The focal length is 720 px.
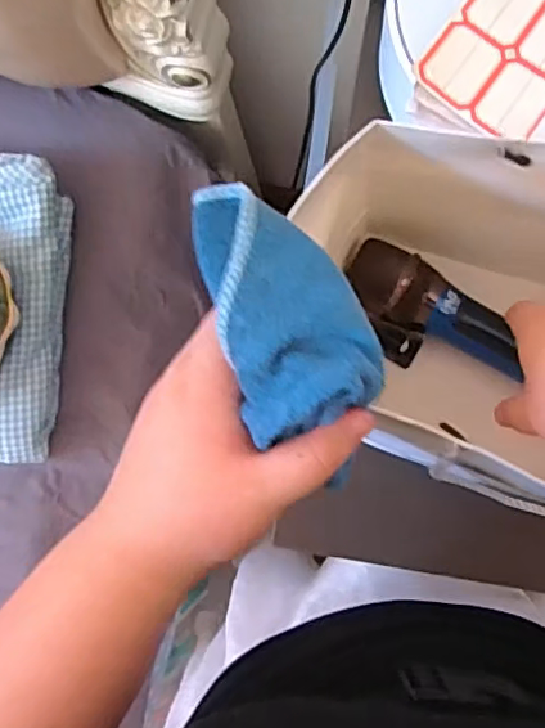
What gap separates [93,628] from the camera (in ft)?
0.901

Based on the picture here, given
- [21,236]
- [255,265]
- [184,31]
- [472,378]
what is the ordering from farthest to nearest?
1. [21,236]
2. [184,31]
3. [472,378]
4. [255,265]

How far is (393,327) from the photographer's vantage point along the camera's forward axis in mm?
489

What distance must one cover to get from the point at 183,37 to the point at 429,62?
282mm

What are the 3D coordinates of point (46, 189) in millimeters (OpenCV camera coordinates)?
(-204, -158, 702)

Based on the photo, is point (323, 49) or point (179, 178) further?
point (179, 178)

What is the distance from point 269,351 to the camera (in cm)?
26.2

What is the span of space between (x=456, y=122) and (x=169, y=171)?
0.411 m

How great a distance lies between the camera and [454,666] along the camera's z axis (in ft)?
1.070

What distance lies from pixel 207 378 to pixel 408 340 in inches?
9.48

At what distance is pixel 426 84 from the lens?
1.369 feet

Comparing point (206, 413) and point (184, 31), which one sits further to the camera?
point (184, 31)

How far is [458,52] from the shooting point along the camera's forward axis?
425mm

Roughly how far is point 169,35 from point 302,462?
47.6 cm

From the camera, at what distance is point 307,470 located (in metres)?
0.274

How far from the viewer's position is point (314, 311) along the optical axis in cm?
26.2

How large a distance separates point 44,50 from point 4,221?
0.516 ft

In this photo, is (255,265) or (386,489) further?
(386,489)

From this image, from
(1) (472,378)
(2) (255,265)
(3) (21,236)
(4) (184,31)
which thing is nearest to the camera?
(2) (255,265)

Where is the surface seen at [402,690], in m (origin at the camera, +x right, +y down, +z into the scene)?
(0.059, 0.147, 0.309)

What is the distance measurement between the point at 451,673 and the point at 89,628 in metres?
0.164

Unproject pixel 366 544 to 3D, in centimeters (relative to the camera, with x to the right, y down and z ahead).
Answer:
(6.9, 13.2, 51.0)

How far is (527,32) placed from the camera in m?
0.425
